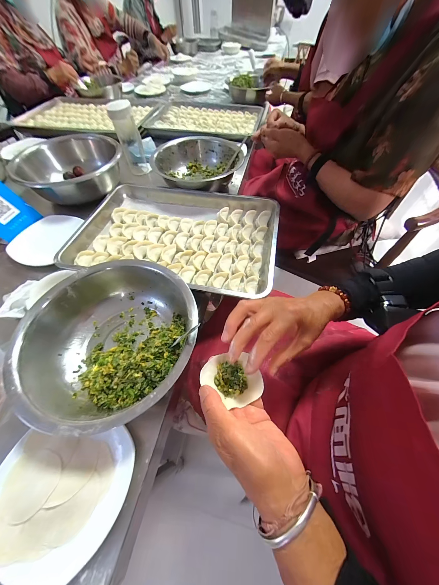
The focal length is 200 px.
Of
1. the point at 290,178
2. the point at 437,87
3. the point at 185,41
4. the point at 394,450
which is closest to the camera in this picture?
the point at 394,450

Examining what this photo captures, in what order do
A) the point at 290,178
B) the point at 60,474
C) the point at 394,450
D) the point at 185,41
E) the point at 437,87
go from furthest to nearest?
the point at 185,41 → the point at 290,178 → the point at 437,87 → the point at 60,474 → the point at 394,450

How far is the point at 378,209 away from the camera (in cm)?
49.1

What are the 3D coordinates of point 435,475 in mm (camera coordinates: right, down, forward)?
(148, 125, 130)

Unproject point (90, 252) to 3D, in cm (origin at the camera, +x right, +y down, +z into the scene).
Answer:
(-31.3, -9.5, 50.8)

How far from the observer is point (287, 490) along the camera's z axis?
0.493 ft

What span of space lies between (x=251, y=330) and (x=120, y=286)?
0.316 m

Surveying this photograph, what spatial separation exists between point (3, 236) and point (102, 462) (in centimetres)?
60.1

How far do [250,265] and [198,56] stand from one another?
250.1 cm

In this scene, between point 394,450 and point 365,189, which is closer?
point 394,450

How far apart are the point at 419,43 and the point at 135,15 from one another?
2.493 m

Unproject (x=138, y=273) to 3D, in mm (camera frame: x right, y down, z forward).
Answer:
(-164, -36, 420)

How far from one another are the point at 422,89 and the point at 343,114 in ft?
0.532

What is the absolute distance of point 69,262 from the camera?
0.505 m

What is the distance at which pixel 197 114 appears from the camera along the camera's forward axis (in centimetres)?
100.9

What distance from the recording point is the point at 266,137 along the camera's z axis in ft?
1.910

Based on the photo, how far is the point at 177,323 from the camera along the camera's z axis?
0.396 metres

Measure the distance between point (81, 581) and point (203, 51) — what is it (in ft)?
9.852

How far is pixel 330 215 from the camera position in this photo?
58.4 centimetres

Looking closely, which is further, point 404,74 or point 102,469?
point 404,74

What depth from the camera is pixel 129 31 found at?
156.1 centimetres

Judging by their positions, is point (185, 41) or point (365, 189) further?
point (185, 41)

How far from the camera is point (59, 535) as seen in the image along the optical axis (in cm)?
24.6
